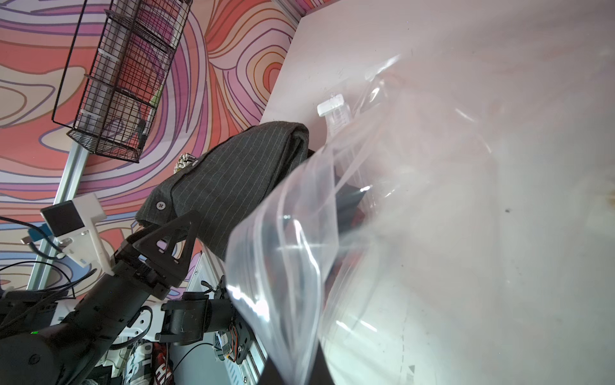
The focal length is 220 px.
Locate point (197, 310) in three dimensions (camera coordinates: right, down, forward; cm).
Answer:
(-20.6, 22.5, 44.0)

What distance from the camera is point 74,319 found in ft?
0.782

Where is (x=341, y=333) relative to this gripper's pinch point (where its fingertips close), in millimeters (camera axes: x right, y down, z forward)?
(61, 137, 212)

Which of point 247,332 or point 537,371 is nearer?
point 537,371

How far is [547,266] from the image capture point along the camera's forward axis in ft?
0.624

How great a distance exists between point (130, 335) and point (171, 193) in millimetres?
269

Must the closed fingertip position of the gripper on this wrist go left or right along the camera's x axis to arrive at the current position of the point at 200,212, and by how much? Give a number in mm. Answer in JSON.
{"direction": "left", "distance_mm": 145}

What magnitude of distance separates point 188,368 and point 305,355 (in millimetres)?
728

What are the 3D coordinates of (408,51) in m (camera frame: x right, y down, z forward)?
(0.181, -0.216, 0.354)

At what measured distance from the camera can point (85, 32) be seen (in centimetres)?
46.8

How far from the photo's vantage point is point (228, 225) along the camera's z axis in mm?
314

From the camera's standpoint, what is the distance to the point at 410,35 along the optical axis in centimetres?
35.9

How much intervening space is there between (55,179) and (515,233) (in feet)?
2.791

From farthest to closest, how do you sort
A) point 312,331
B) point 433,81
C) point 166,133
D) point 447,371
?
point 166,133 → point 433,81 → point 447,371 → point 312,331

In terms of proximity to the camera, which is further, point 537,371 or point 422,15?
point 422,15

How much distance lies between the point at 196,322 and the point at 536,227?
531mm

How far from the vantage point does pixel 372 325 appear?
28.0 cm

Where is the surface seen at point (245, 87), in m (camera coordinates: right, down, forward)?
(-0.172, -0.315, 0.695)

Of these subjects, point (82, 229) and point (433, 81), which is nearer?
point (82, 229)

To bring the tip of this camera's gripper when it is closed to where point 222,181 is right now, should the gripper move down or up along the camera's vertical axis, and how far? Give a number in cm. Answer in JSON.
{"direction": "up", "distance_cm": 6.5}

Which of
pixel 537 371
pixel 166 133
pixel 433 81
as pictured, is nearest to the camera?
pixel 537 371

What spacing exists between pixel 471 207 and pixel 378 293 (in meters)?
0.147

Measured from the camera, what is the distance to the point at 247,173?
1.055 ft

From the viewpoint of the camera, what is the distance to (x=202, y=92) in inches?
25.01

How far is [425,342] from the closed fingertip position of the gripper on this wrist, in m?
0.224

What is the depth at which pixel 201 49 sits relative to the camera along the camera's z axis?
603mm

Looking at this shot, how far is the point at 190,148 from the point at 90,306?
49.3 cm
